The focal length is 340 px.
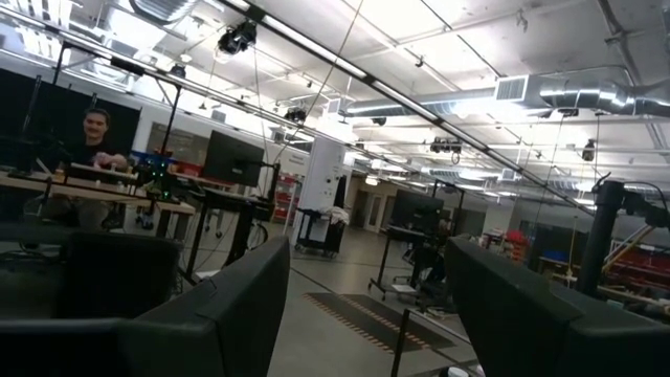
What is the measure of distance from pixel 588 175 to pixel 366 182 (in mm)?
3067

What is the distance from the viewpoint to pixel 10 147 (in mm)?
2343

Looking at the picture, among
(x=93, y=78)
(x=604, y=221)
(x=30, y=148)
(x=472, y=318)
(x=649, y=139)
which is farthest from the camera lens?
(x=649, y=139)

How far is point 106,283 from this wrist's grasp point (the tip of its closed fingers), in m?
2.491

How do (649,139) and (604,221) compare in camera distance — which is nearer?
(604,221)

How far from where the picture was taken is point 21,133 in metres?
2.387

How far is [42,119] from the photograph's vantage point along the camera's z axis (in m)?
2.457

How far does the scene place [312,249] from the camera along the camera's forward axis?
4622mm

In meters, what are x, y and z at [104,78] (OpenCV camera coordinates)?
(-2.166, -1.052, 3.108)

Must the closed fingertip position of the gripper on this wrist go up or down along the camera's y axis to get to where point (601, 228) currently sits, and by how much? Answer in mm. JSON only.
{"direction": "down", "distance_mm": 91}

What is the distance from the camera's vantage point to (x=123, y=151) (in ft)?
8.921

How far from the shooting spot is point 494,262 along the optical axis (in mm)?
84

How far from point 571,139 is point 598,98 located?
1.743 m

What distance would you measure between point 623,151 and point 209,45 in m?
5.681

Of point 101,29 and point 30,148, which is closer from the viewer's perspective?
point 30,148

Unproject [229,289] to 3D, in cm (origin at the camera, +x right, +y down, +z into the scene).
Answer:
(-2.2, 2.0, 6.9)

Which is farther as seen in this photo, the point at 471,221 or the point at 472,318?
the point at 471,221

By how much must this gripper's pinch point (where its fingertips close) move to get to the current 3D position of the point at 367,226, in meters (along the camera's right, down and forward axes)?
(0.425, 0.491, 4.844)

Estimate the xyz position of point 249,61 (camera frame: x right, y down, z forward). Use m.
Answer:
(-1.144, -1.686, 4.373)

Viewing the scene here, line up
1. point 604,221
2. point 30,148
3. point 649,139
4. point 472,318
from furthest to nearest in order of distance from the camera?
point 649,139 > point 30,148 > point 604,221 > point 472,318

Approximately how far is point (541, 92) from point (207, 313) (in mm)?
3882

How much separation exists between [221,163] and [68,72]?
1.642 m

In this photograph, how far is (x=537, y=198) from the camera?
4500mm

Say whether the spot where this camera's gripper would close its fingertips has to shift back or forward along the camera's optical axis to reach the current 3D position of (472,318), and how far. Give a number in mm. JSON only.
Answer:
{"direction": "back", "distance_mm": 22}

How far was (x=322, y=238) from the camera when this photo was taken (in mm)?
4597

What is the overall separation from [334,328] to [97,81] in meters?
3.040

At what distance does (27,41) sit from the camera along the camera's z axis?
9.688 ft
